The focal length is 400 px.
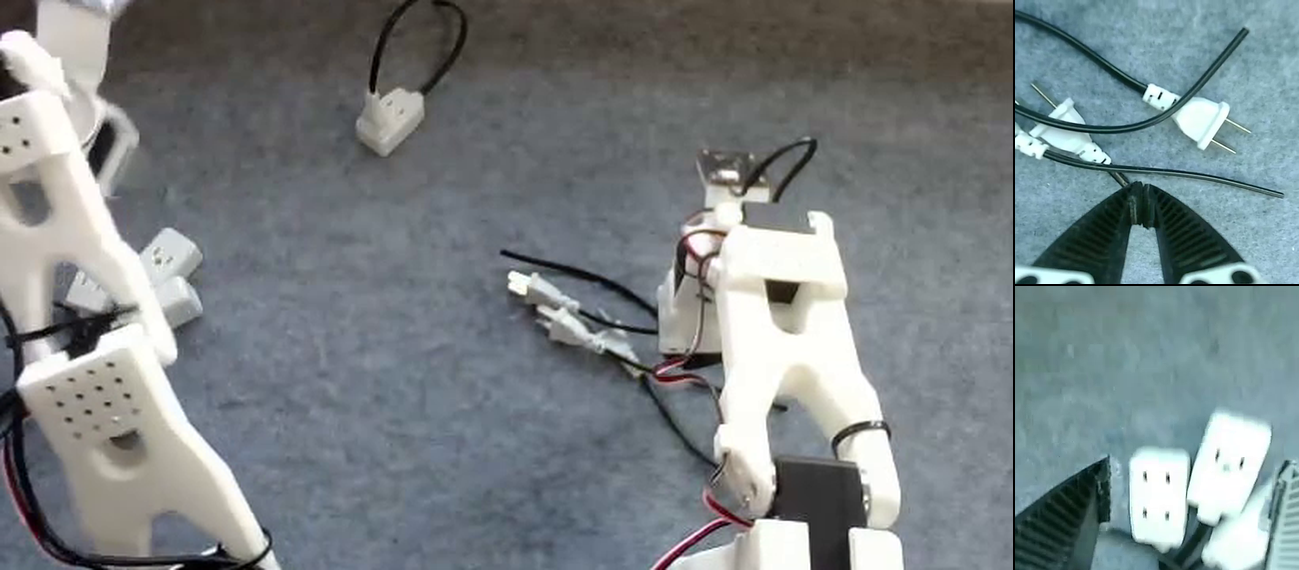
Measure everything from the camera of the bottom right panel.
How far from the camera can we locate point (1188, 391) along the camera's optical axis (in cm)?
21.4

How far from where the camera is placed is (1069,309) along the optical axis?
220mm

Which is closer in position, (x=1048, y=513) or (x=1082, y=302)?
(x=1048, y=513)

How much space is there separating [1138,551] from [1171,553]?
19 mm

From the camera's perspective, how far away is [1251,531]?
0.194 meters

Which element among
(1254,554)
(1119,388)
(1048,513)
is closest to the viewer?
(1048,513)

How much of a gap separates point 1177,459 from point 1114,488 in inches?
1.90

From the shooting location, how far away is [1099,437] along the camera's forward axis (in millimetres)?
227

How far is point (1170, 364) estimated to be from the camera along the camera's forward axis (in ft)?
0.700

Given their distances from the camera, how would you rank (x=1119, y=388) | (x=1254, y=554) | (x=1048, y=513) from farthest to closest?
(x=1119, y=388) > (x=1254, y=554) > (x=1048, y=513)

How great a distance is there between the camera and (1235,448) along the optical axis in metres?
0.194

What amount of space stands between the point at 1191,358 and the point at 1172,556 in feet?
0.364

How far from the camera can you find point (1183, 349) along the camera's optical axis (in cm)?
21.1

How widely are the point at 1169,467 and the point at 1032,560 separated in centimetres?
12.0

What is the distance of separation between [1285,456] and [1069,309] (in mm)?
141

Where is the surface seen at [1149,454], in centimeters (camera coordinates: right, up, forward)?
(-0.4, -1.4, 21.0)

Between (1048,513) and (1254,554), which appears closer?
(1048,513)

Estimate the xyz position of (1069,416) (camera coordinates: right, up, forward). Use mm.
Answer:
(-50, 7, 228)

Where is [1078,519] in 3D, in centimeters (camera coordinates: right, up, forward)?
(-2.0, -2.4, 10.3)

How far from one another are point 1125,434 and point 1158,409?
2.4 centimetres

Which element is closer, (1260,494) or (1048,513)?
(1048,513)

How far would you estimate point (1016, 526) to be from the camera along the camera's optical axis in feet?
0.307

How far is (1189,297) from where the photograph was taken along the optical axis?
0.207 meters
